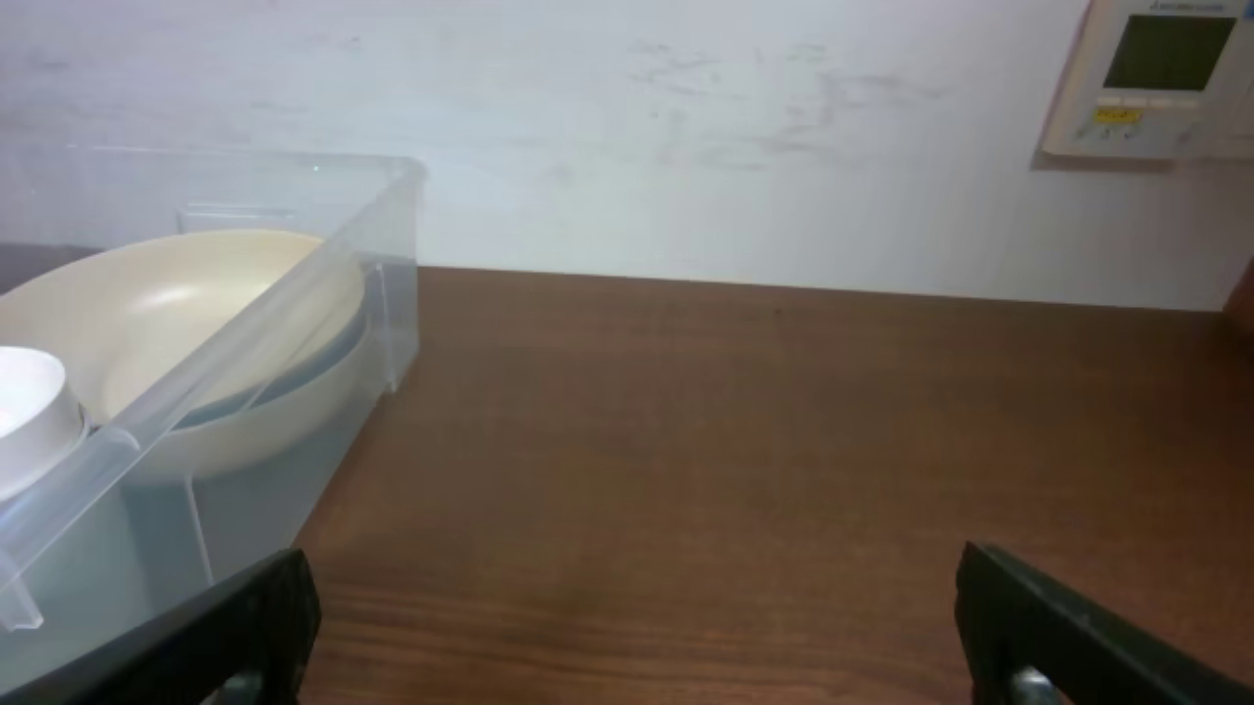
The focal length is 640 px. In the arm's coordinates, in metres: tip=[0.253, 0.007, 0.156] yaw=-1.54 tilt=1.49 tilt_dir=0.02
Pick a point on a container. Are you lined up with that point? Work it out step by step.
Container: pixel (177, 498)
Going straight down, the gripper lands: below the picture
Error right in the picture ≈ -0.150 m
Error up in the picture ≈ 0.099 m
Picture right, in the arm's axes = (cos(yaw), sin(yaw)) = (cos(-1.54), sin(-1.54)) = (0.031, -1.000)
Picture up, in the arm's axes = (-sin(yaw), cos(yaw)) = (1.000, 0.031)
Move = error right × picture right + error up × picture up = -0.150 × (0.031, -1.000) + 0.099 × (1.000, 0.031) = (0.094, 0.153) m
New position = tip + move = (0.253, 0.007) + (0.094, 0.153) = (0.347, 0.160) m
Length of the move = √(0.094² + 0.153²) = 0.180 m
Lined up (within 0.02 m)? 0.180 ≥ 0.02, so no
